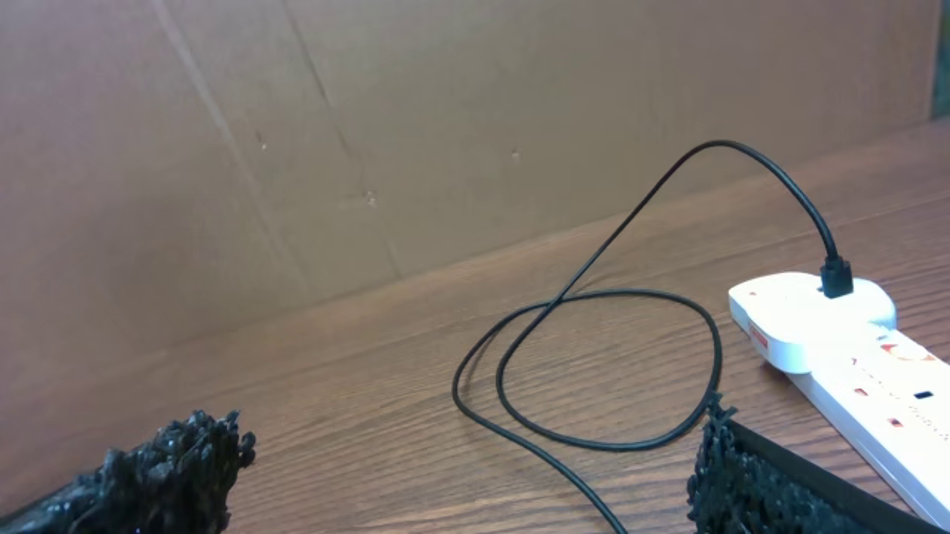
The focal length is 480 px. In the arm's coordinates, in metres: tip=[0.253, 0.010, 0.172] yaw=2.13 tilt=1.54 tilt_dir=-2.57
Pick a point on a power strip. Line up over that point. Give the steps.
Power strip: at (872, 378)
Going straight down, the gripper lands: below the image
Offset right in the image ≈ 0.175 m
Offset up in the image ≈ 0.136 m
Image right, in the arm's axes = (cos(yaw), sin(yaw)) = (cos(2.13), sin(2.13)) = (-0.531, 0.848)
Image up, in the arm's axes = (-sin(yaw), cos(yaw)) = (-0.848, -0.531)
Move = offset right * image right + offset up * image up = 0.175 * (-0.531, 0.848) + 0.136 * (-0.848, -0.531) = (-0.208, 0.076) m
Target = tip + move = (0.253, 0.010) + (-0.208, 0.076) = (0.045, 0.086) m
Length of the move = sqrt((-0.208)^2 + 0.076^2) = 0.221 m
Lined up before the move (within 0.02 m)? 0.221 >= 0.02, so no
